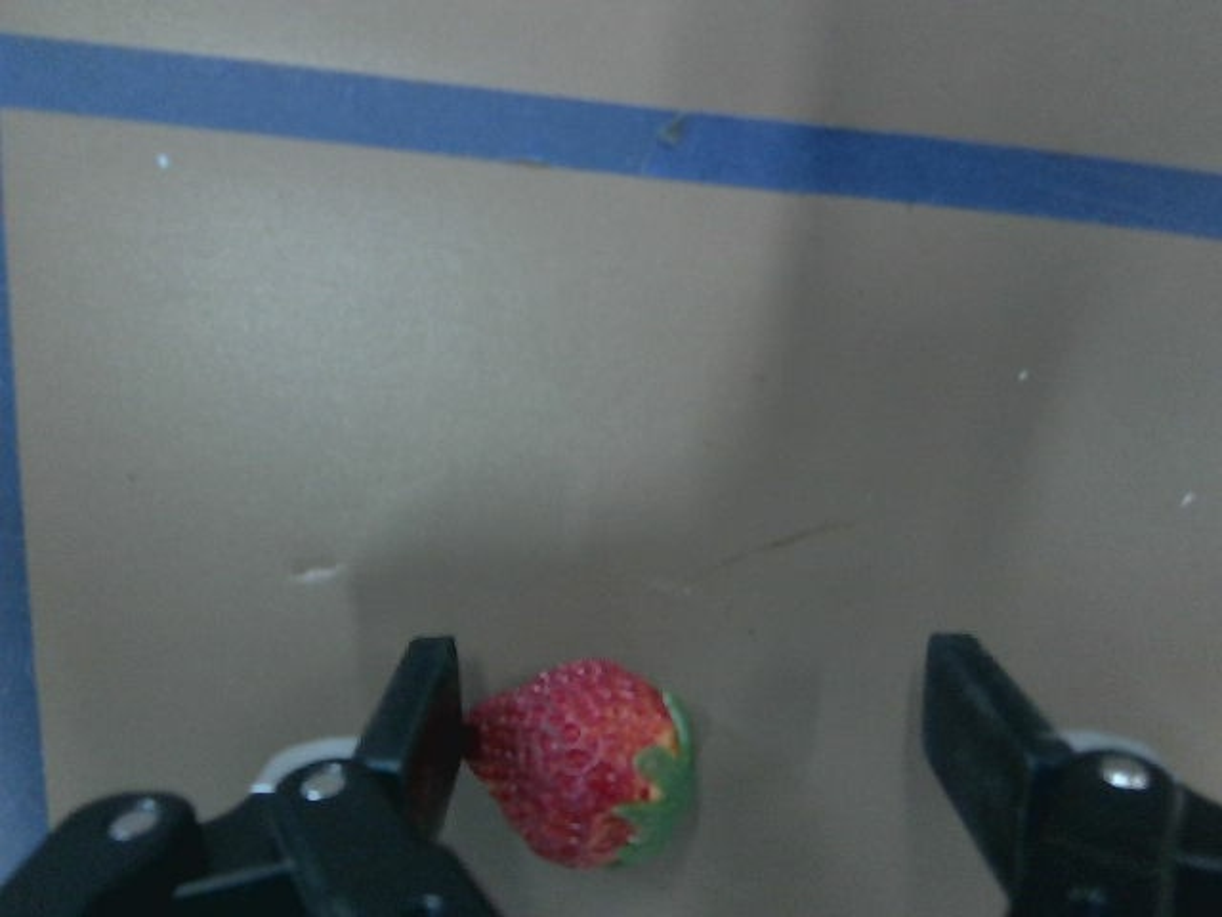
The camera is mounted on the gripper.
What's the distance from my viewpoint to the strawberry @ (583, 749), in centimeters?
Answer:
14.2 centimeters
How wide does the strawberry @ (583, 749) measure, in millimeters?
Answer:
33 millimeters
